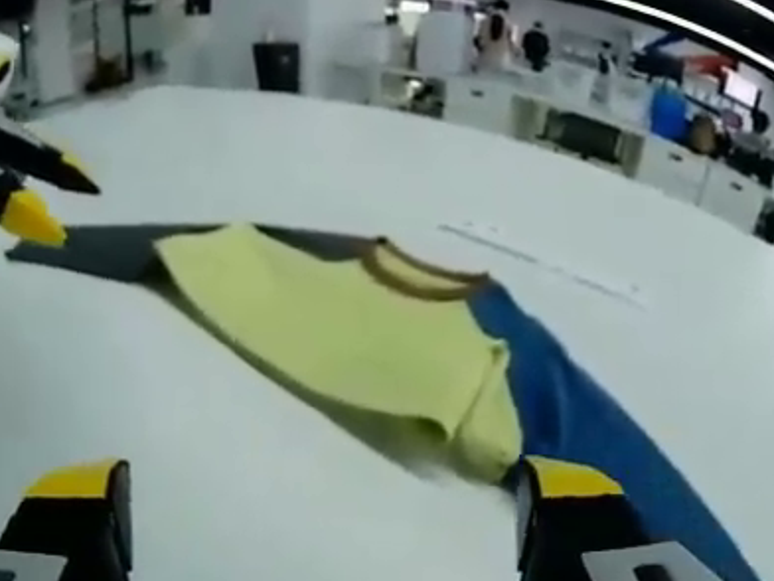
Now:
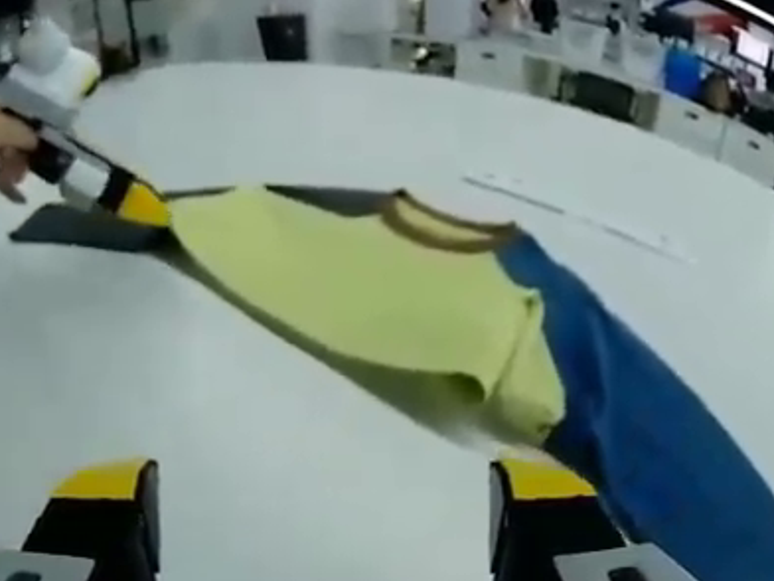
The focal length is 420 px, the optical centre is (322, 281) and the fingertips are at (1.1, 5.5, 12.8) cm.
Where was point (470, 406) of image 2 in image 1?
[436, 446]
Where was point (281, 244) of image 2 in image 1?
[267, 283]
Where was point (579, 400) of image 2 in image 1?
[535, 444]
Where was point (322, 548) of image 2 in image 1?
[295, 567]
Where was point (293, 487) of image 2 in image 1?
[268, 510]
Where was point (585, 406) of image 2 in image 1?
[540, 450]
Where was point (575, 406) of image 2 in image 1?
[531, 449]
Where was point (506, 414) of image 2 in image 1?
[467, 454]
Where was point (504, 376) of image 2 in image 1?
[466, 421]
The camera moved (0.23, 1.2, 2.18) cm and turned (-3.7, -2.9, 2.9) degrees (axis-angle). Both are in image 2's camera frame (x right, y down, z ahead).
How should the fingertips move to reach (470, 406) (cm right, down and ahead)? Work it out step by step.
In image 1: (436, 446)
Lens distortion: too large to triangulate
Depth ≈ 22.2 cm
Right of the camera ≈ 8.5 cm
Down from the camera ≈ 7.2 cm
Offset = (right, down, depth) - fingertips = (8.5, 7.2, 22.2) - (1.1, 5.5, 12.8) = (7.4, 1.7, 9.4) cm
If I closed now, would that point be between the fingertips? no
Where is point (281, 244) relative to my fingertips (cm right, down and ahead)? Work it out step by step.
In image 1: (267, 283)
Lens distortion: too large to triangulate
Depth ≈ 36.5 cm
Right of the camera = (x - centre x) * depth / focal length = (281 - 322) * 36.5 / 420 = -3.6 cm
Down from the camera = (y - centre y) * depth / focal length = (244 - 281) * 36.5 / 420 = -3.2 cm
Offset = (right, down, depth) - fingertips = (-3.6, -3.2, 36.5) - (1.1, 5.5, 12.8) = (-4.7, -8.7, 23.7) cm
If I closed now, would that point be between the fingertips? no
